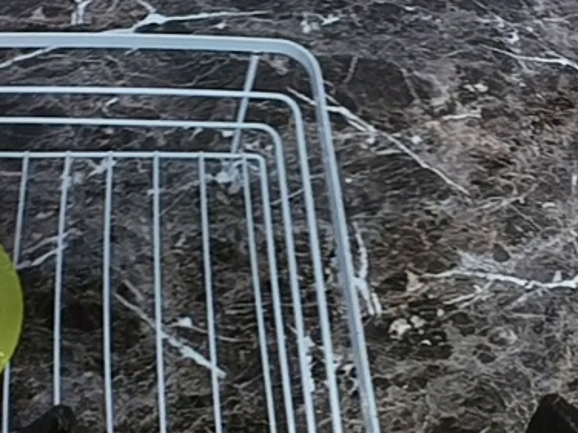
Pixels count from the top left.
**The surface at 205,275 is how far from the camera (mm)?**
338

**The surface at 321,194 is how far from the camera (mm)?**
384

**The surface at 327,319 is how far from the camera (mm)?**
339

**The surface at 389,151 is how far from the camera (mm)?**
414

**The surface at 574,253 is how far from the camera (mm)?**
415

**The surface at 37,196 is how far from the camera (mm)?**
334

